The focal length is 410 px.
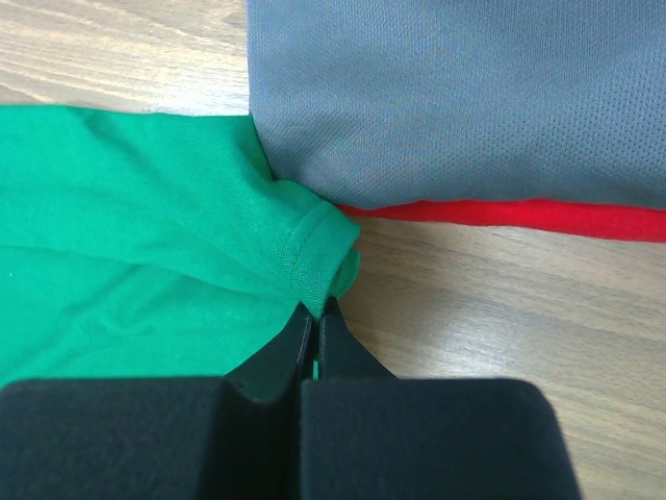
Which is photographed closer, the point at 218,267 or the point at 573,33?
the point at 573,33

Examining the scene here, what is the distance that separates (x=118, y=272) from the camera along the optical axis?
0.241 metres

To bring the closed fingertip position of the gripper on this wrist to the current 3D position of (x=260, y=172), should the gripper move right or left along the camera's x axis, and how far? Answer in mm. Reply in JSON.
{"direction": "left", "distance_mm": 26}

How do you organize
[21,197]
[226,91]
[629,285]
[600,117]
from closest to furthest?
[600,117], [629,285], [226,91], [21,197]

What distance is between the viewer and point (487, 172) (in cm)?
13.4

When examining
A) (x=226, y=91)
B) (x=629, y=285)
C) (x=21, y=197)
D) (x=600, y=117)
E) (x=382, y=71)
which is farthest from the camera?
(x=21, y=197)

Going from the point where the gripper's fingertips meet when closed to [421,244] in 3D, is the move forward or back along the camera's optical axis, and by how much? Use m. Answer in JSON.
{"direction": "forward", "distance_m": 0.057}

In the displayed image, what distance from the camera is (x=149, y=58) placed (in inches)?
8.94

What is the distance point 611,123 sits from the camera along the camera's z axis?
0.116 metres

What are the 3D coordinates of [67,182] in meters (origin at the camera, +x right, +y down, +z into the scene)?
(-0.161, -0.041, 0.241)

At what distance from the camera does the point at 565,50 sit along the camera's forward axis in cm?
12.0

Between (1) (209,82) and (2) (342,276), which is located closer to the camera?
(2) (342,276)

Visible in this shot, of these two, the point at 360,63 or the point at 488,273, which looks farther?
the point at 488,273

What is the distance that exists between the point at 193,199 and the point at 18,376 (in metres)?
0.200

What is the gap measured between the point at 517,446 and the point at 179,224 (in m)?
0.210

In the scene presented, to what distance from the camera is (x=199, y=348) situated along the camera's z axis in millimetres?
238

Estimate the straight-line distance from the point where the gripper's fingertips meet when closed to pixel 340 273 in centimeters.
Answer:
1.5

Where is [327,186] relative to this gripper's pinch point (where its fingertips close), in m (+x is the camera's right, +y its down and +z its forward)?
(0.003, -0.046, 0.017)

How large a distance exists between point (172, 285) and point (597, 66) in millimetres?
216

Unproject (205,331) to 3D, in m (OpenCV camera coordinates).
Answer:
(-0.075, 0.046, 0.234)

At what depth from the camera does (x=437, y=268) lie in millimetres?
206

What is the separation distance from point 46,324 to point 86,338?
32 millimetres

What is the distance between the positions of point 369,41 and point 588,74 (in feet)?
0.238

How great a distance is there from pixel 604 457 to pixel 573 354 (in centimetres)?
5.5

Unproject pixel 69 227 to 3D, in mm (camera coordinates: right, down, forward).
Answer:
(-160, -15, 242)

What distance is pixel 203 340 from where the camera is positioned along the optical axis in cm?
23.6

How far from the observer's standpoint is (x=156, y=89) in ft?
0.750
